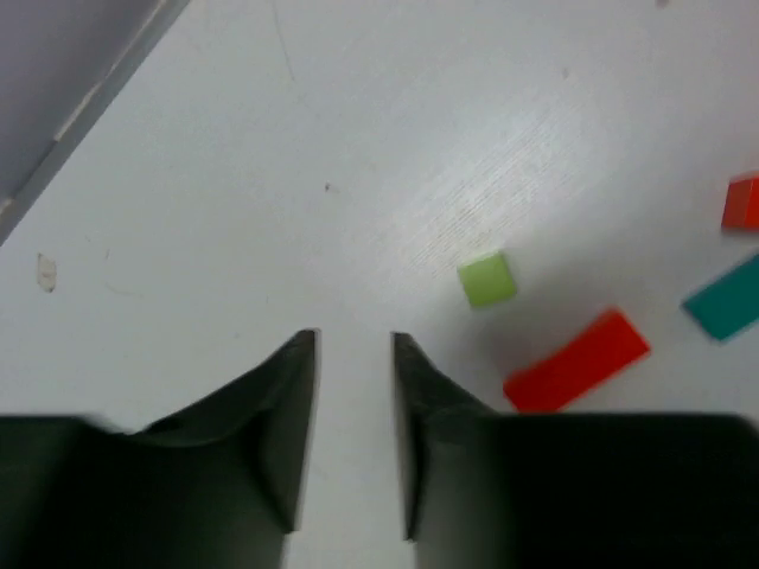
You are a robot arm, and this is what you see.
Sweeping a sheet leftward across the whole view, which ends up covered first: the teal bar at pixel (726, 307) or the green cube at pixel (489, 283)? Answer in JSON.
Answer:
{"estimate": "the teal bar"}
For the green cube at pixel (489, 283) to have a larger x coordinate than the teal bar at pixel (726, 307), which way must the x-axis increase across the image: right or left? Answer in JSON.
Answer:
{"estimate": "left"}
